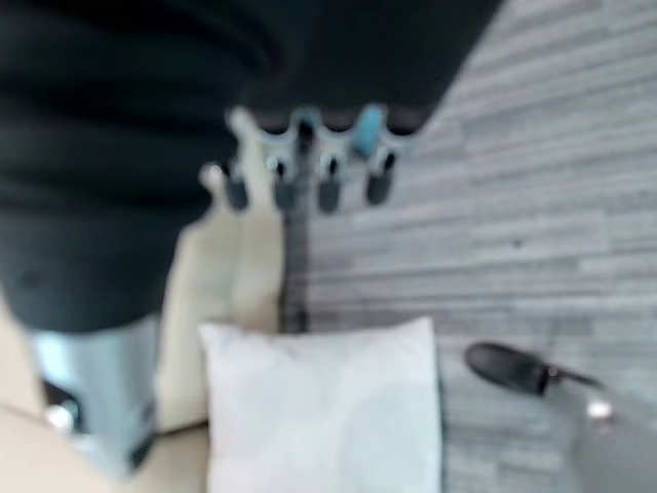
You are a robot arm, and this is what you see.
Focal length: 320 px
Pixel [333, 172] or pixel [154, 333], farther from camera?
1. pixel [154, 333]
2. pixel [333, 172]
2.
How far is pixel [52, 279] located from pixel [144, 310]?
2.0 cm
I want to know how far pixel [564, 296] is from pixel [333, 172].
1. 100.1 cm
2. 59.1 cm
2.
